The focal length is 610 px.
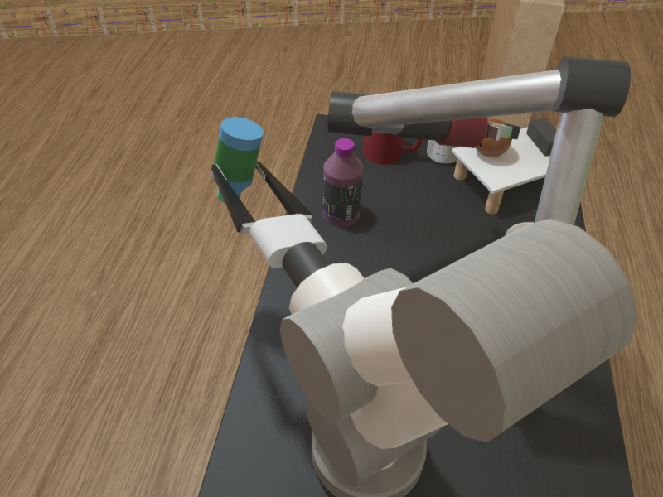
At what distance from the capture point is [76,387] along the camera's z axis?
174.0 centimetres

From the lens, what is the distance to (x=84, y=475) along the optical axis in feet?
5.134

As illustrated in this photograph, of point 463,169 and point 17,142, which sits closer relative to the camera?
point 463,169

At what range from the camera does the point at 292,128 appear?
2.620 metres

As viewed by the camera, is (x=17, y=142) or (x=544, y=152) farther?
(x=17, y=142)

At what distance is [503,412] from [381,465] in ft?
1.135

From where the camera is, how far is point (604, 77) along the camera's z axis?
0.566 meters

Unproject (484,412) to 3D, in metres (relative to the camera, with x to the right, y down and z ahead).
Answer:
(0.092, 0.098, 0.365)

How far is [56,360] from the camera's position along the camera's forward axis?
179.8 cm

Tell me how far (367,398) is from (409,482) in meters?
0.219

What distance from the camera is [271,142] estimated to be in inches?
100.30

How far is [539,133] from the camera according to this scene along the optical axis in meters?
1.096

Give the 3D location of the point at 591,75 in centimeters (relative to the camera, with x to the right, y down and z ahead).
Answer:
(24.2, -16.1, 56.7)

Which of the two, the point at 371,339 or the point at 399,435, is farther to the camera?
the point at 399,435

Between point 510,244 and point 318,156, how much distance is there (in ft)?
2.660

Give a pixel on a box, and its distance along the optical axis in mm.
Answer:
[542,134], 1087 mm

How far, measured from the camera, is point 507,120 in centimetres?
242.1

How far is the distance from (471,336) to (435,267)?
650 millimetres

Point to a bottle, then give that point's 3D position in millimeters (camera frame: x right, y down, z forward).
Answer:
[342,185], at (18, -100, 978)
